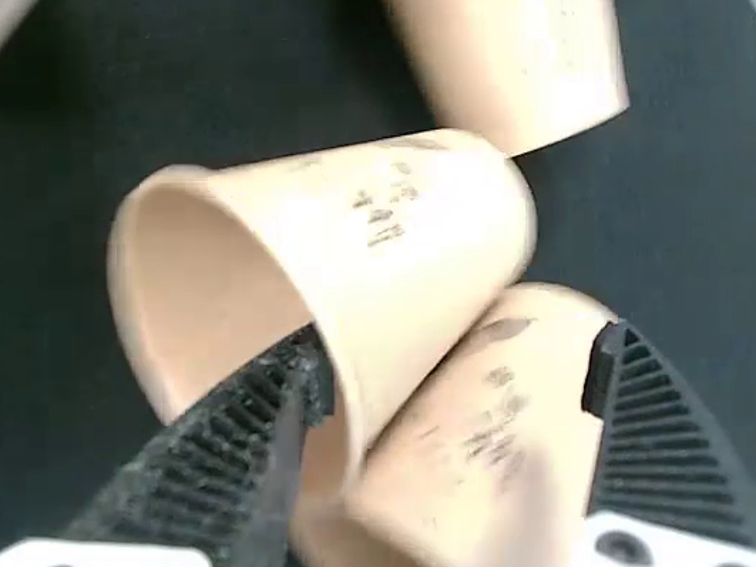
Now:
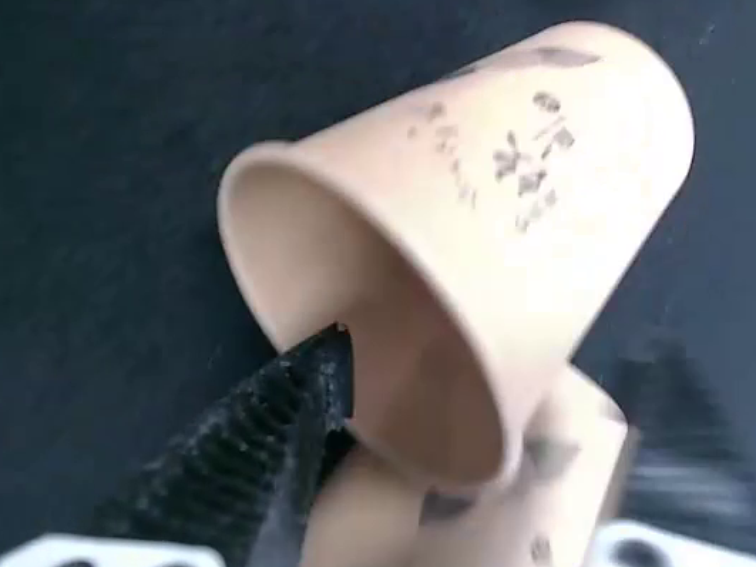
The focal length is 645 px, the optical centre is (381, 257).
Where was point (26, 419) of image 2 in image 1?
out of view
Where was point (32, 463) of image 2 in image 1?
out of view
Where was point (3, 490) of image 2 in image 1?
out of view
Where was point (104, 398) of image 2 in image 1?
out of view
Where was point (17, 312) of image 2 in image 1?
out of view
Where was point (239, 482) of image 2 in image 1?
on the gripper
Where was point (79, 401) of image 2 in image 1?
out of view
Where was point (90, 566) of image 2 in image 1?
on the gripper
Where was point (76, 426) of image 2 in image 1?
out of view
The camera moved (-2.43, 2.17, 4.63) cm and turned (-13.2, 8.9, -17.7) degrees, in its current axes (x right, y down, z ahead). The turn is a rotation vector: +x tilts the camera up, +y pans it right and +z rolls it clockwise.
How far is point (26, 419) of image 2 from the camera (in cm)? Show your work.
In image 1: out of view, so can't triangulate
Depth ≈ 12.6 cm
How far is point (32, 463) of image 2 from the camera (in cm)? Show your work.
In image 1: out of view, so can't triangulate
Depth ≈ 12.8 cm
